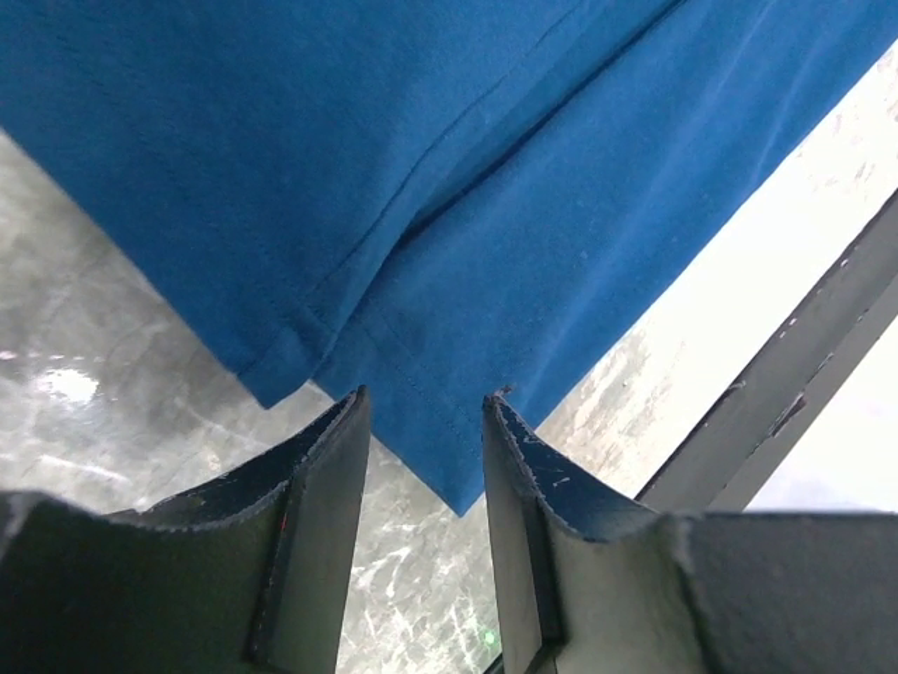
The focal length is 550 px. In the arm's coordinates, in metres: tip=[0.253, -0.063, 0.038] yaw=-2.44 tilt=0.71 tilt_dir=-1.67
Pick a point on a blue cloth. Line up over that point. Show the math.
Blue cloth: at (425, 202)
Where the gripper would land: (385, 370)
Offset right in the picture ≈ 0.014 m
Offset up in the picture ≈ 0.049 m
Picture right, in the arm's axes = (cos(yaw), sin(yaw)) = (cos(-2.44), sin(-2.44)) = (-0.764, -0.645)
Picture up, in the arm's axes = (-sin(yaw), cos(yaw)) = (0.645, -0.764)
Move = offset right · picture right + offset up · picture up = 0.014 · (-0.764, -0.645) + 0.049 · (0.645, -0.764) = (0.021, -0.046) m
Goal = tip + move = (0.253, -0.063) + (0.021, -0.046) = (0.274, -0.109) m
Distance to move = √(0.021² + (-0.046)²) = 0.051 m
Lined up already (within 0.02 m)? 0.051 ≥ 0.02, so no
